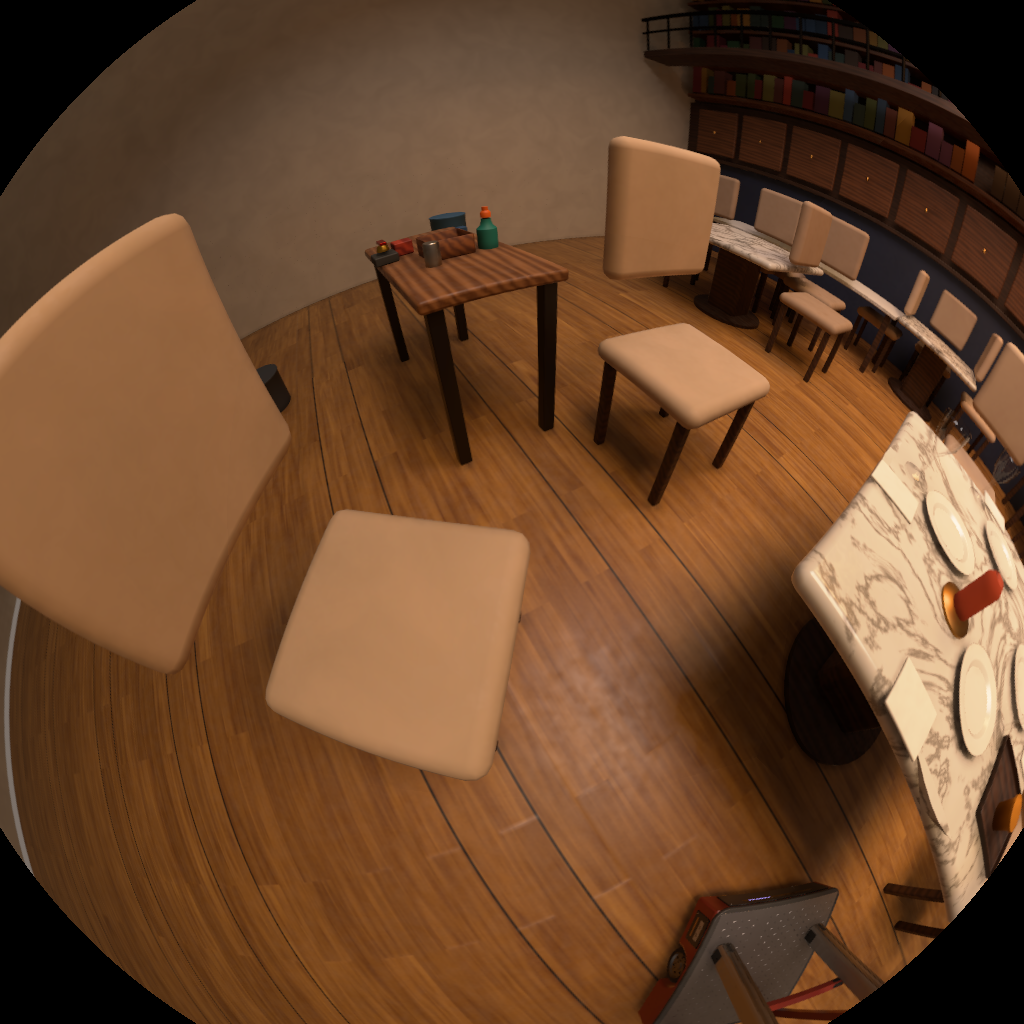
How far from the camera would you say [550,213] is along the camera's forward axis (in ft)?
11.709

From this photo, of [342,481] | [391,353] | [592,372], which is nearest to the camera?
[342,481]

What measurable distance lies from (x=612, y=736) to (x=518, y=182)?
512.7cm

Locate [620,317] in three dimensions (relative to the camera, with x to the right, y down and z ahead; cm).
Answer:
(83.1, -148.9, 241.7)

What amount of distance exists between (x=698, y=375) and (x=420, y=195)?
382.1cm

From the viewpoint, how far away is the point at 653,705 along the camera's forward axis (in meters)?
1.002

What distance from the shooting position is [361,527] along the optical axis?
2.640ft

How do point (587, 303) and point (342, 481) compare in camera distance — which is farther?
point (587, 303)

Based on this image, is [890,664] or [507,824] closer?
[890,664]

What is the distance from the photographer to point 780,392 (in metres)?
1.889

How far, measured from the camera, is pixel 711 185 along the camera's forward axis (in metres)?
0.767

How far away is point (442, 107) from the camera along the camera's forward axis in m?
2.006

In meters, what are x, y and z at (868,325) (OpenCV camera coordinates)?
(4.417, -2.311, 2.475)

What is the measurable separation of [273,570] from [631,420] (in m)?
1.856

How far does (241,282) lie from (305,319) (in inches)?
38.24

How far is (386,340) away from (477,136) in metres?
2.901

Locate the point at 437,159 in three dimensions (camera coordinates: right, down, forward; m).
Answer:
(-0.802, -3.793, 2.523)

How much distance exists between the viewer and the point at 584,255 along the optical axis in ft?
11.280

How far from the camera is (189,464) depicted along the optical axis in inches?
14.67

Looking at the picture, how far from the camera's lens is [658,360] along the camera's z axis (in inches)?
44.75

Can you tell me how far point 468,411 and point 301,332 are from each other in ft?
7.637

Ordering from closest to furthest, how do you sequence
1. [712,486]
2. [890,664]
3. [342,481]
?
[890,664] → [712,486] → [342,481]
